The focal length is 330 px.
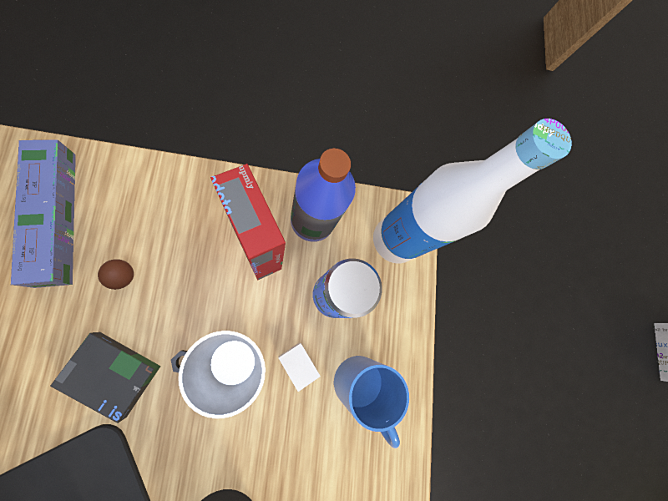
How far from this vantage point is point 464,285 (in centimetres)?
147.8

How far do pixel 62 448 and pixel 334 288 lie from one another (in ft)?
1.200

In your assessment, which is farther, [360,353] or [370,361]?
[360,353]

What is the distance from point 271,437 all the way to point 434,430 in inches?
44.22

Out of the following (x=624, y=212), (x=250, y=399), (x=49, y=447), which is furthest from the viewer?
(x=624, y=212)

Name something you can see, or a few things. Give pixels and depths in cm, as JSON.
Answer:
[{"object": "cup", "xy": [221, 374], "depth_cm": 43.5}, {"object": "can", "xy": [347, 290], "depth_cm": 36.6}, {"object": "box", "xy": [106, 377], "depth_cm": 39.2}, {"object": "bottle", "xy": [466, 194], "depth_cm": 29.9}]

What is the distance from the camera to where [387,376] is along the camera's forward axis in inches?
17.26

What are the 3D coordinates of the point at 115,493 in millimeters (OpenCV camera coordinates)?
(-252, 281, 385)

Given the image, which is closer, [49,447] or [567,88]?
[49,447]

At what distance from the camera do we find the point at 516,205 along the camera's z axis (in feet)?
5.277

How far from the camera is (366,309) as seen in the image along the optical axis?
0.365m

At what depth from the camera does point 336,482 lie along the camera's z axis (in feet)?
1.434

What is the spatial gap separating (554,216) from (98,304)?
1.846 meters

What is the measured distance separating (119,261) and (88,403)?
16.6 cm

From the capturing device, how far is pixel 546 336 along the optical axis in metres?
1.498

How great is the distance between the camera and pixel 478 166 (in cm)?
28.9

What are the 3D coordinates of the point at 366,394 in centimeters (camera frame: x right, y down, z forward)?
(4.6, 19.9, 46.2)

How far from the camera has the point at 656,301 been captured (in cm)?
164.0
